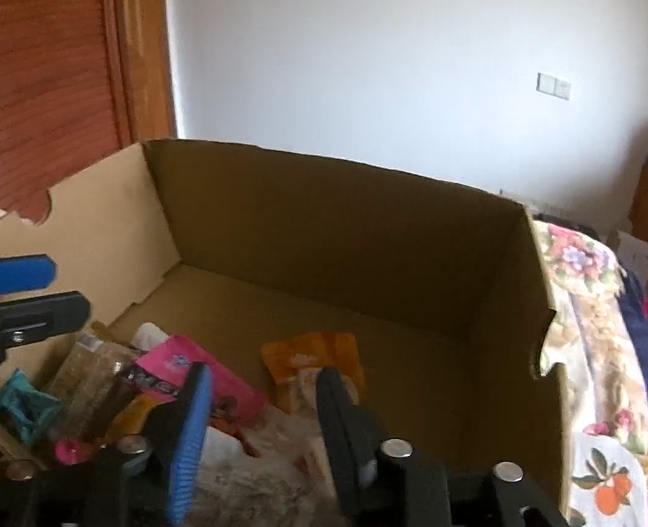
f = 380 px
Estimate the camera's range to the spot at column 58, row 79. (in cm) approx. 67.7 cm
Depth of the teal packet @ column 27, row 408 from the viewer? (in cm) approx. 15.7 cm
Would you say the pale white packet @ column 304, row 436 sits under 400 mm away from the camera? yes
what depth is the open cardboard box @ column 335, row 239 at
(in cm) approx. 27.5 cm
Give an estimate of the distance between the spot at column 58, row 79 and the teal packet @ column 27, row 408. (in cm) approx. 88.4 cm
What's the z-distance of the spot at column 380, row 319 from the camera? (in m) approx. 0.298 m
